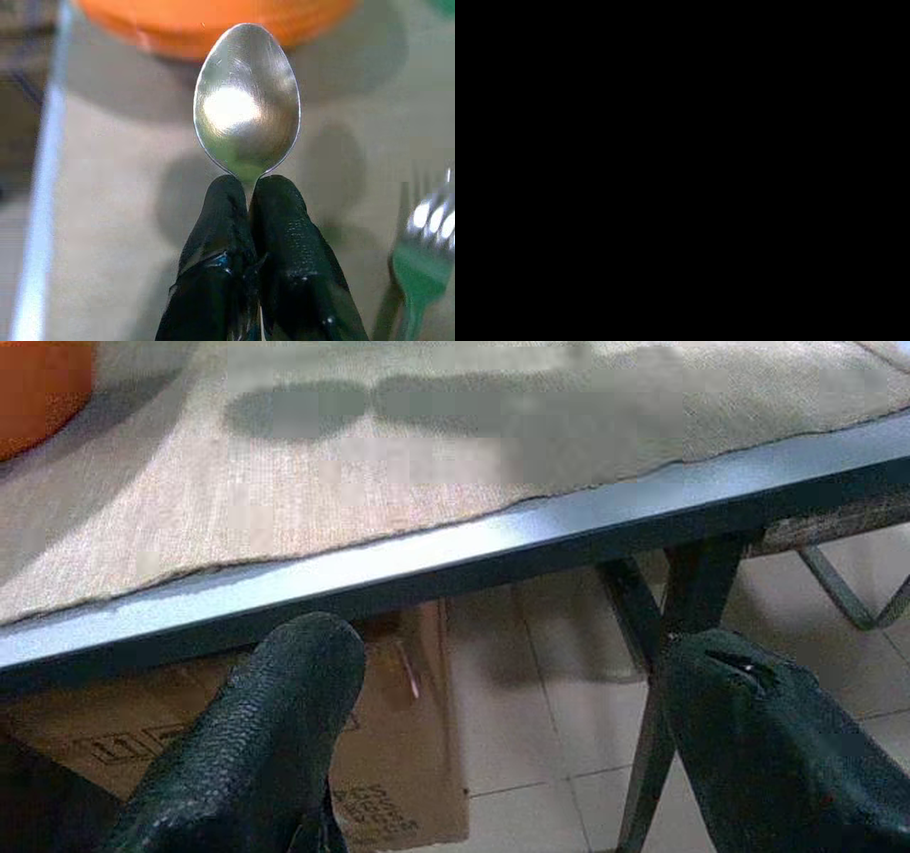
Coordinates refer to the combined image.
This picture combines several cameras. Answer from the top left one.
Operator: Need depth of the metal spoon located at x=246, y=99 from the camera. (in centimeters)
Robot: 10.9cm
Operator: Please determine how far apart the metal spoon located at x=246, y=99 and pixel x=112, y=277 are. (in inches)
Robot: 4.3in
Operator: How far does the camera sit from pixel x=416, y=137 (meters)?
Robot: 0.175m
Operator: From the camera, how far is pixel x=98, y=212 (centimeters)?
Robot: 16.3cm
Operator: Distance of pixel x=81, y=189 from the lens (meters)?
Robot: 0.172m
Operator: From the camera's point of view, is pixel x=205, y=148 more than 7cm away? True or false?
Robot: true
